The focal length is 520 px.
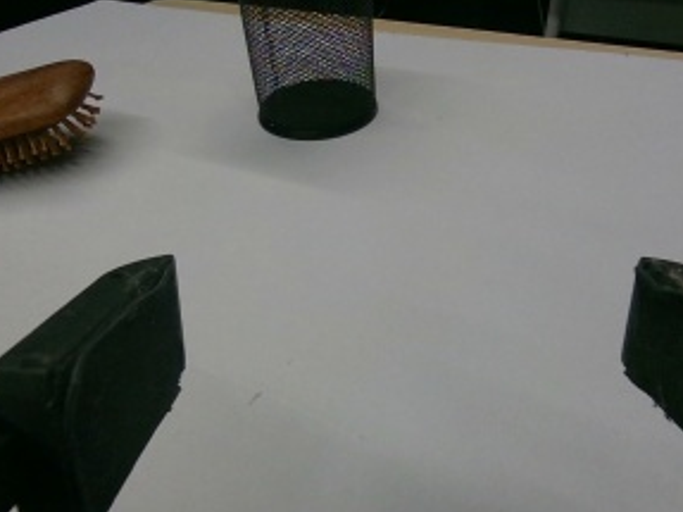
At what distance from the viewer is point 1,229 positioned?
0.283 m

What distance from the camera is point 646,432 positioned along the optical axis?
16.6 centimetres

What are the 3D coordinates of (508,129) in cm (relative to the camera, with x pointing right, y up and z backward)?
(10.6, 8.0, -32.3)

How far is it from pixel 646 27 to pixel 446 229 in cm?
161.6

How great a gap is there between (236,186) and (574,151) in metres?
0.198

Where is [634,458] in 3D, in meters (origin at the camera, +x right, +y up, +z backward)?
(0.092, -0.064, -0.160)

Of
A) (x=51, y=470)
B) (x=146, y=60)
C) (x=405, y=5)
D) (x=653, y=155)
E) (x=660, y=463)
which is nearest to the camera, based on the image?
(x=51, y=470)

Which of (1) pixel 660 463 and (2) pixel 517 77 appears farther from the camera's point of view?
(2) pixel 517 77

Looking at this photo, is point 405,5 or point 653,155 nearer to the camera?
point 653,155

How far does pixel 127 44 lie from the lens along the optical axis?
19.93 inches

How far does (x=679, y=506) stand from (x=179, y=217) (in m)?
0.244

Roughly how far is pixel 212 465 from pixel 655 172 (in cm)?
26.3

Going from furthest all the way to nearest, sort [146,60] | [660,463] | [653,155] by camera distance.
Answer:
[146,60] > [653,155] > [660,463]

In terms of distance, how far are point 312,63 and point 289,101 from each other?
2.9 centimetres

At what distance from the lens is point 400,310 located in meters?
0.215

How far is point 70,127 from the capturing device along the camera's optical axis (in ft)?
1.063

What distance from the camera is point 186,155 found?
330mm

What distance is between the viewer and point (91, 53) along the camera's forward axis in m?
0.493

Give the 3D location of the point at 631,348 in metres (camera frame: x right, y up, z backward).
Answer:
(0.051, -0.016, -0.090)

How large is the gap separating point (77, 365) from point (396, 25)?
0.542 m

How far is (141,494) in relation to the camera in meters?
0.166

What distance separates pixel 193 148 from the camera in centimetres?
33.7
